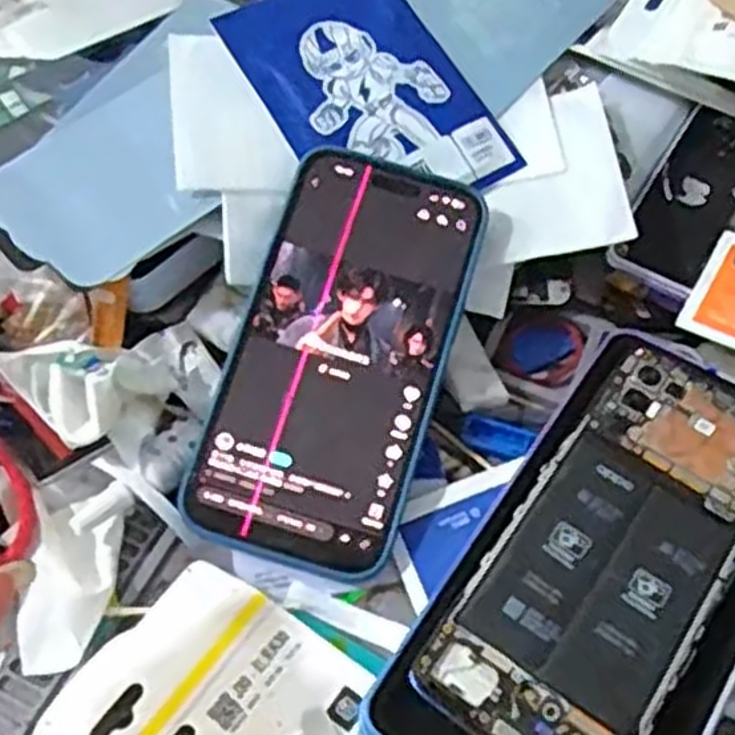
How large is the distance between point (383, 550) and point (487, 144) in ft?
0.60

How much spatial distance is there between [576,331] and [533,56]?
132mm

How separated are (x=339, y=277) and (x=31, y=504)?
0.14m

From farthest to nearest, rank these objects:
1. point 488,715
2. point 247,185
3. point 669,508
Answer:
1. point 247,185
2. point 669,508
3. point 488,715

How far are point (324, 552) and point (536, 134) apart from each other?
0.669ft

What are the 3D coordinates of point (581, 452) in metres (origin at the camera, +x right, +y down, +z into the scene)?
(0.078, 0.031, 0.339)

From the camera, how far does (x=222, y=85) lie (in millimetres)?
397

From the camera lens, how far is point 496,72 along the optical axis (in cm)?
42.4

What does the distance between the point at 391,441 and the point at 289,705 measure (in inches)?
3.89

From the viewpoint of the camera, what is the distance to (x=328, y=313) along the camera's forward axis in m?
0.37

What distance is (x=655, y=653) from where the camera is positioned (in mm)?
300

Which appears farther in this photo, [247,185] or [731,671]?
[247,185]

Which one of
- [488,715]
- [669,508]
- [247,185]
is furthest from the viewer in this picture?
[247,185]

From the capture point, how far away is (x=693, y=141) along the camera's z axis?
42.2 cm

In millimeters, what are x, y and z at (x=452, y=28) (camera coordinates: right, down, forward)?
(40, -160, 433)

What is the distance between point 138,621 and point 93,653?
0.71 inches

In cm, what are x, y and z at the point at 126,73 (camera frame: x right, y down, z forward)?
(-10.9, -13.3, 41.8)

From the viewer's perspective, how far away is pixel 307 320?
1.205 ft

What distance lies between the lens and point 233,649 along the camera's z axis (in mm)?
328

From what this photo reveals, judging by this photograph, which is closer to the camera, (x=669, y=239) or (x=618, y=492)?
(x=618, y=492)

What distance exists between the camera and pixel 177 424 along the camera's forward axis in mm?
377

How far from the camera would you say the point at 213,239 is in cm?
40.1
